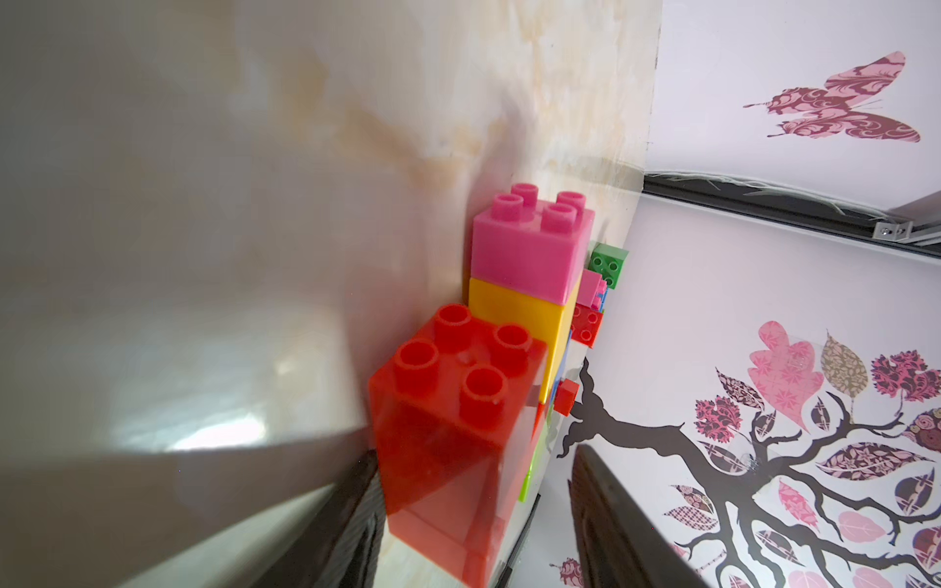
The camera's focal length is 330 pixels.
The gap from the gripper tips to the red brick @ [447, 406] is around 36 mm.
